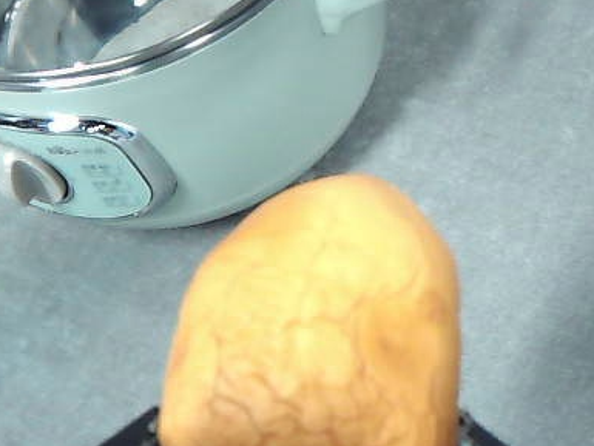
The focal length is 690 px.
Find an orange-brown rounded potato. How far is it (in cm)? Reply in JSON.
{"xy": [309, 408], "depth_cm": 9.4}
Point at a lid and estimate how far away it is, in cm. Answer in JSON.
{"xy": [3, 5], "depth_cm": 39.3}
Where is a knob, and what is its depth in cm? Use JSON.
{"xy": [25, 176], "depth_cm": 32.2}
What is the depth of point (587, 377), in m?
0.33
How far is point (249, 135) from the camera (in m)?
0.33
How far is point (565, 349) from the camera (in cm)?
33.4
